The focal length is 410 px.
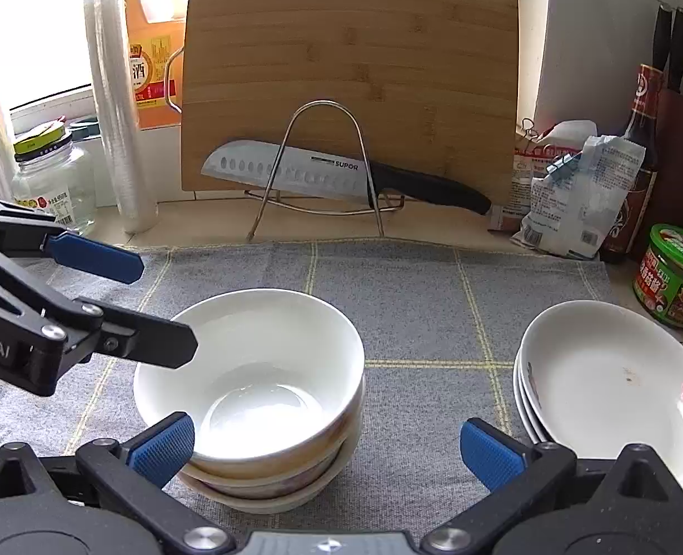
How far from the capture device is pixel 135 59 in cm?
41.6

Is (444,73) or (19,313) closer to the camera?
(19,313)

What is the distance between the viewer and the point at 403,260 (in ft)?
1.340

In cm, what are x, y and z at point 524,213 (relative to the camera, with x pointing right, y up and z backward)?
(21.4, 7.9, -44.9)

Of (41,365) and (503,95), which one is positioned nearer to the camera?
(41,365)

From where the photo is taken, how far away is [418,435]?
25.0 centimetres

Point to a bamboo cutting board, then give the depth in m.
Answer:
(348, 80), 0.383 m

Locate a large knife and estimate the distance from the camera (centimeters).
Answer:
(320, 169), 40.1 centimeters

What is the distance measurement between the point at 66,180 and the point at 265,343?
1.235 feet

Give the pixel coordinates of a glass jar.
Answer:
[56, 179]

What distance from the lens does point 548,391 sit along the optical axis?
10.03 inches

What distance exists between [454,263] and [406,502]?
25.4 centimetres

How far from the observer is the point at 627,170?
1.161 feet

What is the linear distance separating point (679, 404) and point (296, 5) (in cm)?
49.8

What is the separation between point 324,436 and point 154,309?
10.07 inches

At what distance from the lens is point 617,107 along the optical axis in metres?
0.411

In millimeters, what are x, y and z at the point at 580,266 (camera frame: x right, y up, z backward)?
(262, 19, -400)

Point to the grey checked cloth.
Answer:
(427, 303)

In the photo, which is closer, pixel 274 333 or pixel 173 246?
pixel 274 333

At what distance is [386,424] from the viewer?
257mm

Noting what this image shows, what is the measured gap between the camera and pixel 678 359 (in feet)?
0.813
